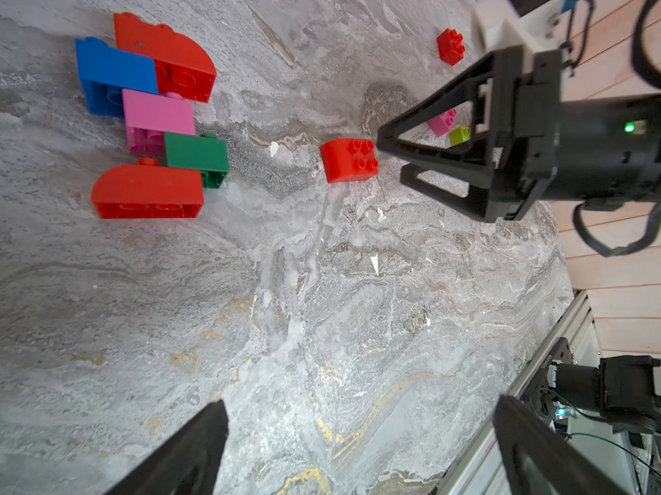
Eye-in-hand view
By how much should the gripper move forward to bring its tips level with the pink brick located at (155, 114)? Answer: about 10 cm
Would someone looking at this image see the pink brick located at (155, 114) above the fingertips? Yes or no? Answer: yes
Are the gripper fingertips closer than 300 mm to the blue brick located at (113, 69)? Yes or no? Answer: yes
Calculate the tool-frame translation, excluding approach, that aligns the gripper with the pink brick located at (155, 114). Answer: left 11 cm / up 8 cm
